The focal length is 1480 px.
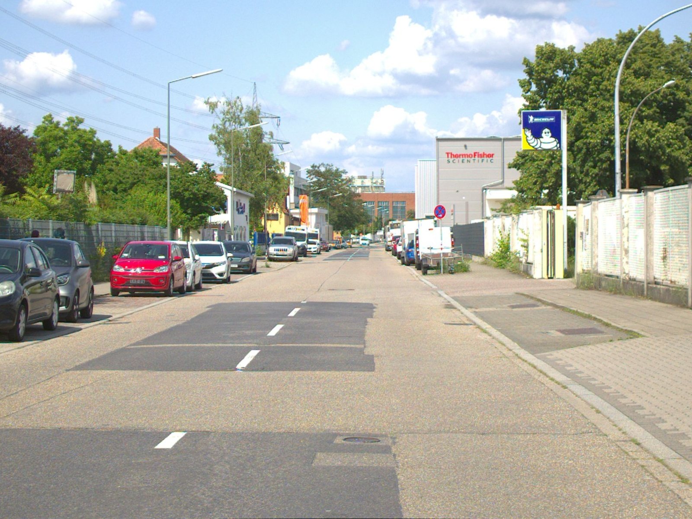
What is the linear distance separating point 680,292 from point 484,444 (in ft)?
63.0

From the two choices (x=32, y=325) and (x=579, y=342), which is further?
(x=32, y=325)

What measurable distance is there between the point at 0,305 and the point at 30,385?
7.21 meters

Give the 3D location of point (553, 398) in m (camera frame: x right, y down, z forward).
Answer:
(1.93, 1.28, 13.78)

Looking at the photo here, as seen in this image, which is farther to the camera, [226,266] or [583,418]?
[226,266]

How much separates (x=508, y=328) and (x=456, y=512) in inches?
661

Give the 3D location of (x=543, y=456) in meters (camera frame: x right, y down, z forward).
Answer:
(1.37, 1.36, 10.32)

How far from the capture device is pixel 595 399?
45.4 feet

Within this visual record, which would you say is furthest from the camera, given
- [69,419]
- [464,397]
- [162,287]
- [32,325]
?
[162,287]

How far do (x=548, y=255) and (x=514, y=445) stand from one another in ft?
142

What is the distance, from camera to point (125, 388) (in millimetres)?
14675

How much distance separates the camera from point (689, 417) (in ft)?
39.3

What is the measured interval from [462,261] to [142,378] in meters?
45.9

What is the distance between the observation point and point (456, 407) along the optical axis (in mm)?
13070

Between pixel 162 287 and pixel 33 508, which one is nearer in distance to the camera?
pixel 33 508

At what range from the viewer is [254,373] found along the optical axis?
16063mm

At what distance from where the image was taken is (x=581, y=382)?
606 inches

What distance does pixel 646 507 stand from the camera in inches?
331

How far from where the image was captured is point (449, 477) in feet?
31.0

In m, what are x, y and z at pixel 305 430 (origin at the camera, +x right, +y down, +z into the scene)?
(-0.32, 1.33, 11.63)

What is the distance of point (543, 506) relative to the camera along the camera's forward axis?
8443mm

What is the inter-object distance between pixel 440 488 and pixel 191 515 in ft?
5.41

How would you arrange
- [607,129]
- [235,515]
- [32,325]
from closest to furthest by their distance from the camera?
1. [235,515]
2. [32,325]
3. [607,129]
